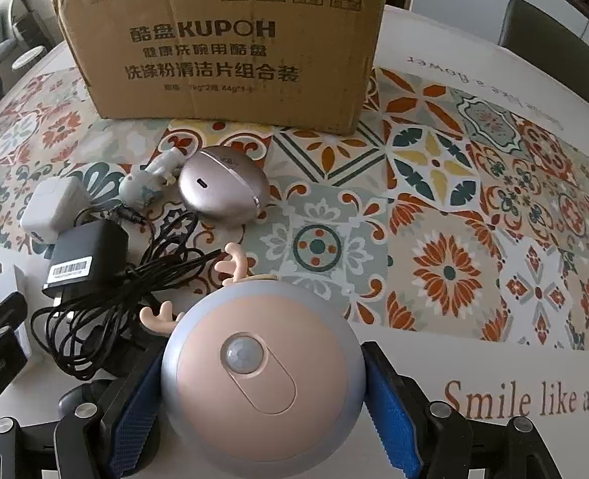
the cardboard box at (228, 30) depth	165 mm
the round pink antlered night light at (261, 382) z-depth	81 mm
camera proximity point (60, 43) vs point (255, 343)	Point (255, 343)
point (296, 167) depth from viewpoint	224 mm
